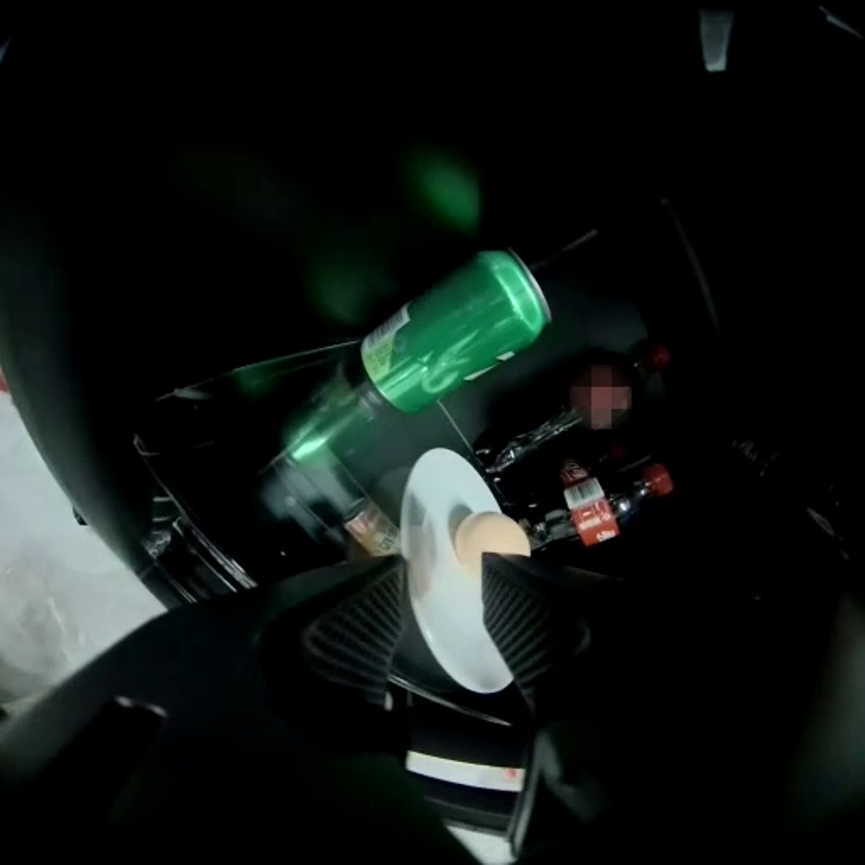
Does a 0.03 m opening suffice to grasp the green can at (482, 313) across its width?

nope

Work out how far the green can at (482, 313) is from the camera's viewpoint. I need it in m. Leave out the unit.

0.127

